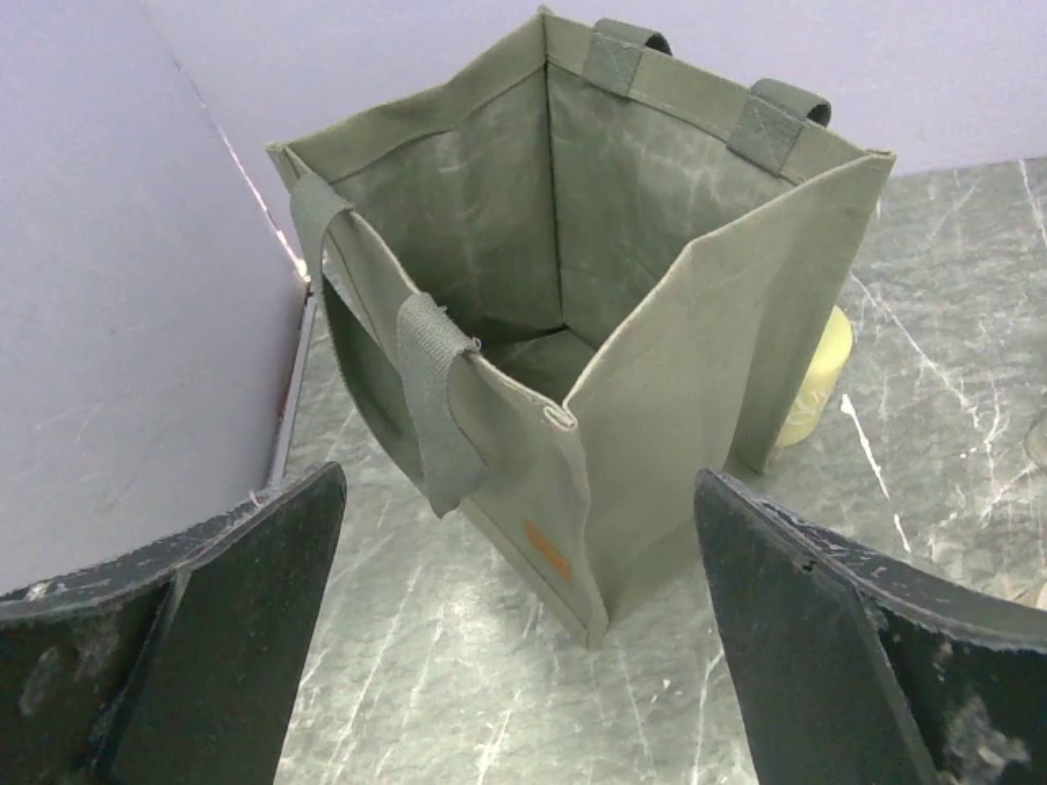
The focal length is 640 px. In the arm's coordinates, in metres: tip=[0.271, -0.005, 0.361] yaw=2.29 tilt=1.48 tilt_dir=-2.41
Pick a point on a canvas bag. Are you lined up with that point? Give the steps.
Canvas bag: pixel (591, 241)
Where the gripper would land if lowered vertically: (589, 719)
Error right in the image: about 0.023 m
Error up in the image: about 0.318 m
Image right, in the arm's axes = (cos(yaw), sin(yaw)) = (cos(2.29), sin(2.29)) = (-0.659, 0.752)
Image up, in the arm's axes = (-sin(yaw), cos(yaw)) = (-0.752, -0.659)
Move = error right * image right + error up * image up = 0.023 * (-0.659, 0.752) + 0.318 * (-0.752, -0.659) = (-0.254, -0.192) m
Goal = tip + move = (0.271, -0.005) + (-0.254, -0.192) = (0.017, -0.197) m
Length of the move = sqrt((-0.254)^2 + (-0.192)^2) = 0.318 m
Lined up (within 0.02 m)? 0.318 >= 0.02, so no
